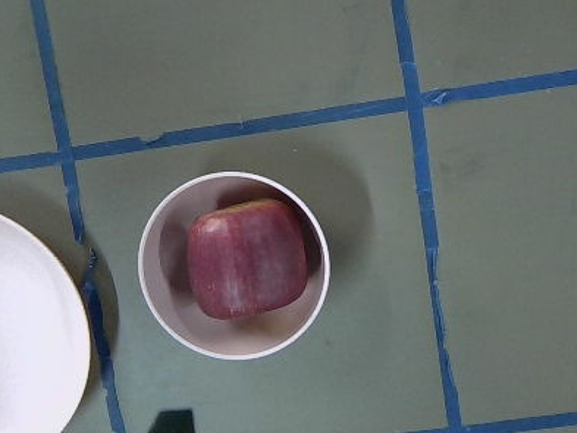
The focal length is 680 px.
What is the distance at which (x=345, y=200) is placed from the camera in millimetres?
465

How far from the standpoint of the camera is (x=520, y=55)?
431 millimetres

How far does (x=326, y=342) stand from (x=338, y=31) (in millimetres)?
216

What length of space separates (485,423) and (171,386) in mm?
225

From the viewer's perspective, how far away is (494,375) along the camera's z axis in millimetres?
473

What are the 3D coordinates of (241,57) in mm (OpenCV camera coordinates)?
(-31, -106, 457)

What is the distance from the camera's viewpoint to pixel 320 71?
45.1 cm

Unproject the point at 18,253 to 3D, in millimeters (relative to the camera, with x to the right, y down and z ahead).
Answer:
(-186, 25, 490)

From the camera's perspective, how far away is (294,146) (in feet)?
1.52

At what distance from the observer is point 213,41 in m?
0.46

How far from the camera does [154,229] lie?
44.6 cm

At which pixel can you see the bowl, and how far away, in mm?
(154, 279), 450 mm

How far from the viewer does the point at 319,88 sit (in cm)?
45.3

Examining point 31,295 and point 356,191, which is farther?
point 31,295

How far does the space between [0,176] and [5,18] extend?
109mm

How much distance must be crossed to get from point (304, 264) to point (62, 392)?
7.98 inches

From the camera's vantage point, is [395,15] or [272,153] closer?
[395,15]

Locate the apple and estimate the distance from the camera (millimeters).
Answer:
[250, 259], 414 millimeters

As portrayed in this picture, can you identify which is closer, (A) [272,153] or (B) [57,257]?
(A) [272,153]
